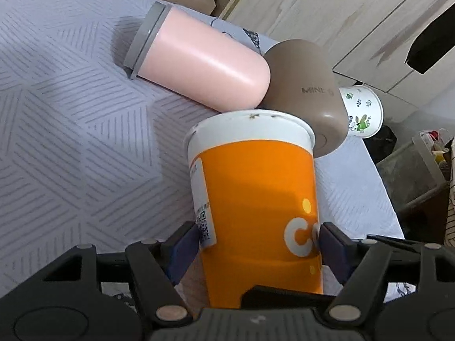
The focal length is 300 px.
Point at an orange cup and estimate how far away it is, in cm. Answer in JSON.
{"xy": [251, 161], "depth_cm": 13.8}
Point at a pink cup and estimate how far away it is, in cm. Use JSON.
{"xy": [178, 52], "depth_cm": 19.5}
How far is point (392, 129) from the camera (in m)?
1.370
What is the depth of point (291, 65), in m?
0.256
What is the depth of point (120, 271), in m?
0.088
